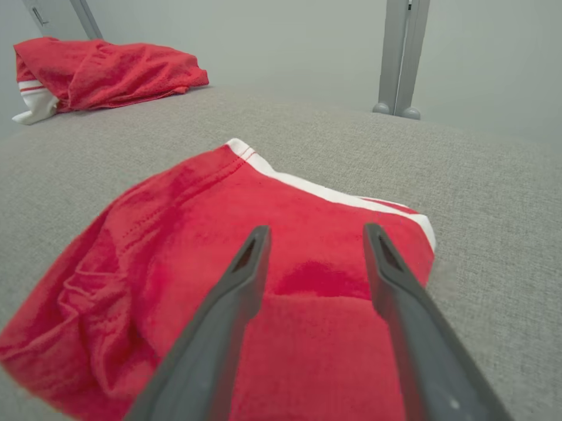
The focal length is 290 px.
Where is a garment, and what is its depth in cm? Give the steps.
Position in the image: (77, 75)
Edges: (18, 84), (181, 52)
Size in the image = sqrt((181 - 18)^2 + (84 - 52)^2) = 166 px
Real size ≈ 22.5 cm
Depth = focal length * real size / size in the image = 290 * 22.5 / 166 = 39.3 cm
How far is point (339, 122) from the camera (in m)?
0.33
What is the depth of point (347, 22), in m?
0.57
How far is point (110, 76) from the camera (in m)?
0.39
